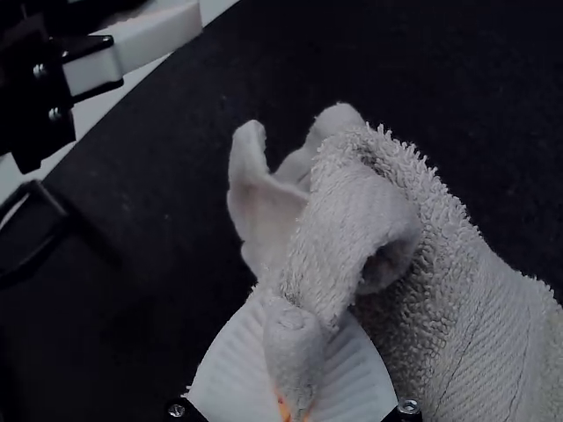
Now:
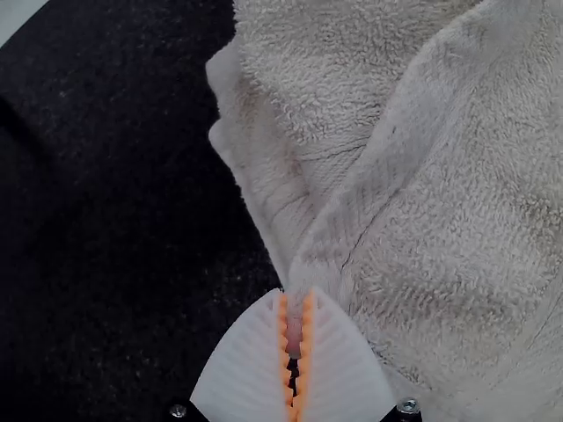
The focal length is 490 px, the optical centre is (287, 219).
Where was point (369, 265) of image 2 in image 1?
hidden
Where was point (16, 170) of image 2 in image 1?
[89, 272]
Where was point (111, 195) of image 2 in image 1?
[169, 297]
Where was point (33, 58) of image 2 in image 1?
[96, 171]
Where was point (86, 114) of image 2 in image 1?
[146, 228]
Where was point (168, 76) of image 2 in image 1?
[210, 198]
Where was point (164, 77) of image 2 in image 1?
[207, 199]
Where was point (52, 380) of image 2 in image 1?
out of view
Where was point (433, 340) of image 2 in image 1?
hidden
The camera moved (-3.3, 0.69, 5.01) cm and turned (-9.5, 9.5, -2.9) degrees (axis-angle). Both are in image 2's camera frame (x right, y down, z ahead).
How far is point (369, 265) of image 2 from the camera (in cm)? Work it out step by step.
Same point in image 1: hidden, so can't triangulate
Depth ~ 13.4 cm
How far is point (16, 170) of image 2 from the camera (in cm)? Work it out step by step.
Same point in image 1: (89, 272)
Lens distortion: too large to triangulate
Depth ~ 24.4 cm
